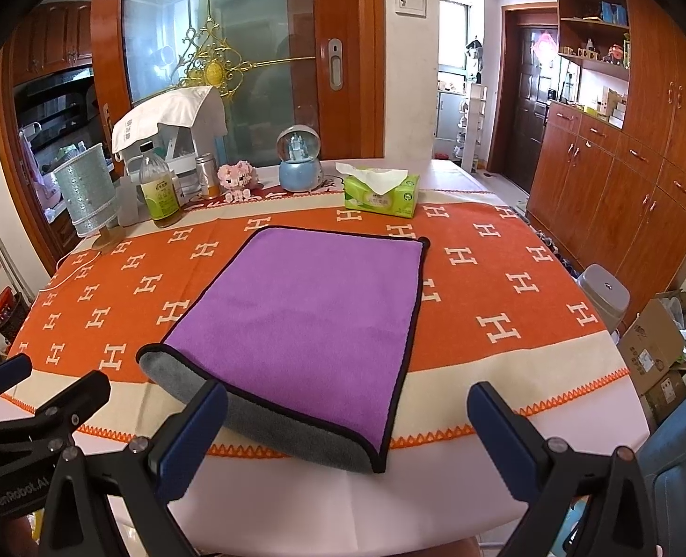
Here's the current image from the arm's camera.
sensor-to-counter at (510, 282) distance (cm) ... 38.3
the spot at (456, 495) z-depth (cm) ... 18.1
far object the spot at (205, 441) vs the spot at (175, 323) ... spot at (175, 323)
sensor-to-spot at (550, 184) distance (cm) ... 165.3
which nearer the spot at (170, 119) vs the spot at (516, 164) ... spot at (170, 119)
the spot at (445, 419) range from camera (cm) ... 23.9
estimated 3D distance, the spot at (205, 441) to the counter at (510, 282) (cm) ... 43.2
